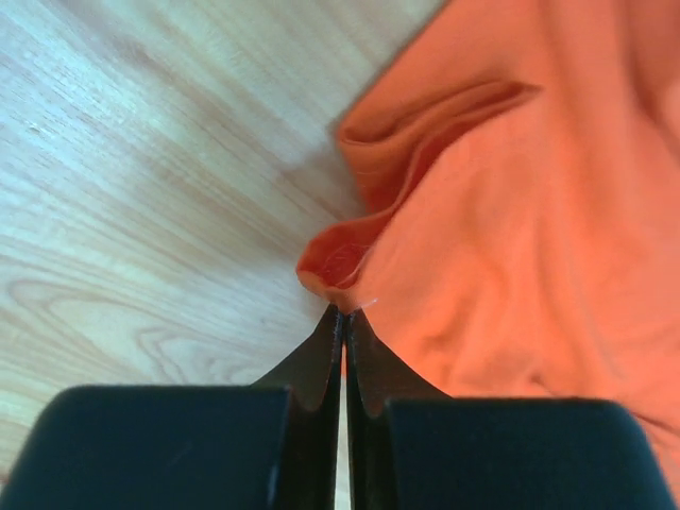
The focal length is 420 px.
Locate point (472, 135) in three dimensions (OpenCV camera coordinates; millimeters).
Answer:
(48, -47, 158)

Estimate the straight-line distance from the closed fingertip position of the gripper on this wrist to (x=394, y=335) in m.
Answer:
0.052

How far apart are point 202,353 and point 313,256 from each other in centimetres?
6.2

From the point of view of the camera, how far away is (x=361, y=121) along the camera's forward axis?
15.1 cm

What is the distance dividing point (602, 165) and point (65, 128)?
214 mm

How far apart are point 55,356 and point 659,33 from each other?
0.870 ft

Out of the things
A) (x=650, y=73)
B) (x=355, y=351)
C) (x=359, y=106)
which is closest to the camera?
(x=355, y=351)

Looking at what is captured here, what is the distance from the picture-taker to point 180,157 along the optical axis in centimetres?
13.6

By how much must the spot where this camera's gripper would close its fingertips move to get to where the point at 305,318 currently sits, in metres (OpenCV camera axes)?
(-0.017, 0.006, 0.030)

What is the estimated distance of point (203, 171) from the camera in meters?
0.140

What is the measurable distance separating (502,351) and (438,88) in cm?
14.0

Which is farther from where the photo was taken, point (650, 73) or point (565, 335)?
point (565, 335)

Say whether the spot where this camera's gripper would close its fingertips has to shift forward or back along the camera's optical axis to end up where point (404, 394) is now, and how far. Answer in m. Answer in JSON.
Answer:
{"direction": "back", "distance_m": 0.074}

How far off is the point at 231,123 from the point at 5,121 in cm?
6.2

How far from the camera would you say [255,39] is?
0.426 feet

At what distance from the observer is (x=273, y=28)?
13.0 cm

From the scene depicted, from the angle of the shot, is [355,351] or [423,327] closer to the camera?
[355,351]

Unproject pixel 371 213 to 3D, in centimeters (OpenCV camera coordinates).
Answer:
(1.0, -1.8, 16.8)

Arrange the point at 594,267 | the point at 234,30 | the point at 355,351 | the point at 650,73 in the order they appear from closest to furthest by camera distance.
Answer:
the point at 355,351
the point at 234,30
the point at 650,73
the point at 594,267

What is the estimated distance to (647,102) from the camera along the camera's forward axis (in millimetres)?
182

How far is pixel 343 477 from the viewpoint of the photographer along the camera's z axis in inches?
2.90

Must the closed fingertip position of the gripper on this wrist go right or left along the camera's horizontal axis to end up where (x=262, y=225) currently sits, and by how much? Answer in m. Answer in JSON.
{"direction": "left", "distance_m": 0.030}

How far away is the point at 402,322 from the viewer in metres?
0.191

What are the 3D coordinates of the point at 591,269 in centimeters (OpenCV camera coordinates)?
(13.2, 0.6, 22.2)

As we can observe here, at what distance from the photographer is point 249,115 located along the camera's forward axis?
13.8 centimetres

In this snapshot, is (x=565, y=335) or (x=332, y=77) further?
(x=565, y=335)

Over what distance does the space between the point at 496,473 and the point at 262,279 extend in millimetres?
142
